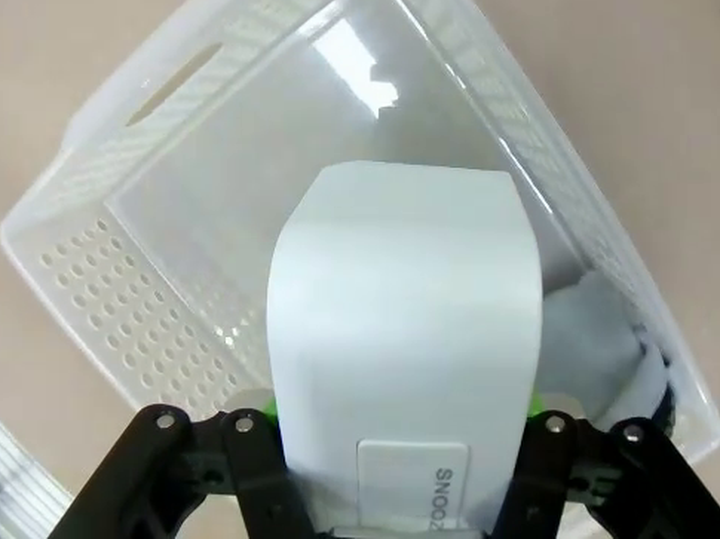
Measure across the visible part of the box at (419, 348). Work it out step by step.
Physical span ≈ 4.4 cm
Opposite edges: (267, 338), (538, 357)
Span in the image = sqrt((538 - 267)^2 + (357 - 338)^2) = 272 px
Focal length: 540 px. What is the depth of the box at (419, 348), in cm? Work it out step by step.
Depth = focal length * physical span / span in the image = 540 * 4.4 / 272 = 8.7 cm
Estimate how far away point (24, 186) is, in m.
0.289
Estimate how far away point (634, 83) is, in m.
0.227
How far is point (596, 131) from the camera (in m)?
0.235
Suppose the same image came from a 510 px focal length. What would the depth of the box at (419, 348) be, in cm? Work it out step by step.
Depth = focal length * physical span / span in the image = 510 * 4.4 / 272 = 8.2 cm
